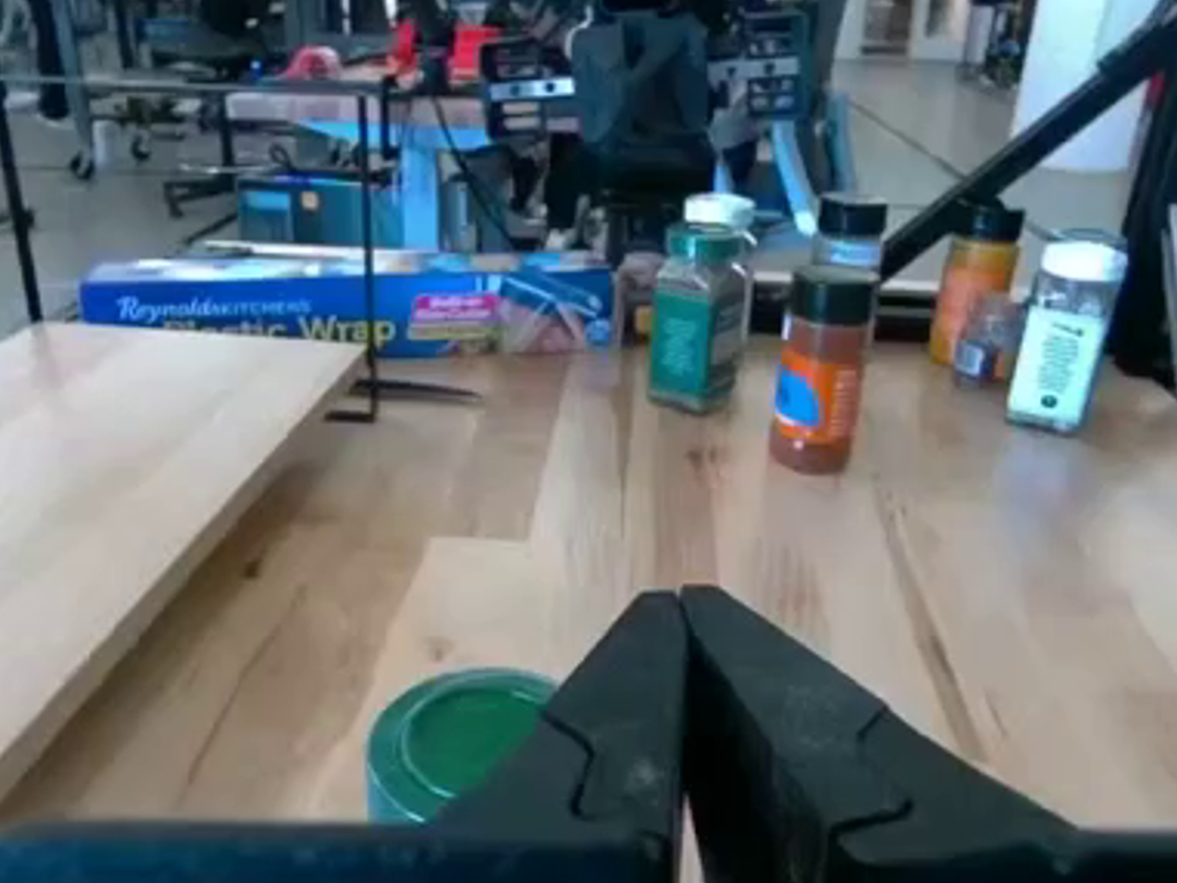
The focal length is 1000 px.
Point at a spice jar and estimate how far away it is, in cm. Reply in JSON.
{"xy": [826, 325], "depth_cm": 50.5}
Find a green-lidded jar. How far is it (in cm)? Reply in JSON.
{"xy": [702, 279], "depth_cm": 57.1}
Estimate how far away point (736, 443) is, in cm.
56.6
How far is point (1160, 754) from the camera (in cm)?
34.7
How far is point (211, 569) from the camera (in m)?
0.43
